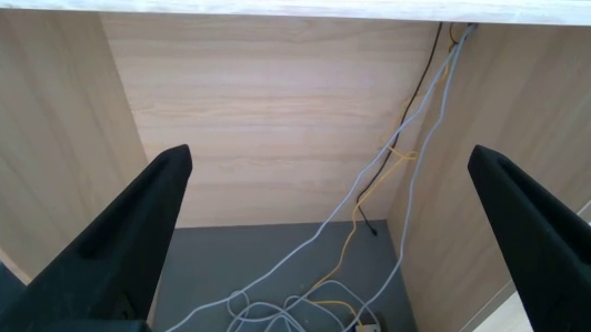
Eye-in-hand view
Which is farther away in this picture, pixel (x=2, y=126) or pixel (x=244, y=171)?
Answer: pixel (x=244, y=171)
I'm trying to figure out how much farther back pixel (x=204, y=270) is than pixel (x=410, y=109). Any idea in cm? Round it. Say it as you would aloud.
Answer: eighteen centimetres
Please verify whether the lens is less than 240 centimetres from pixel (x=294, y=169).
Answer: yes
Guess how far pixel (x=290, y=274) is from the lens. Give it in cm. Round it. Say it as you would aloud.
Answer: one hundred ten centimetres
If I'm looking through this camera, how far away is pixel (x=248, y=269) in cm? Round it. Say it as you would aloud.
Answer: one hundred eleven centimetres
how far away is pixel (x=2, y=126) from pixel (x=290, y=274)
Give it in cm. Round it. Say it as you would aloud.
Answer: eighty-two centimetres
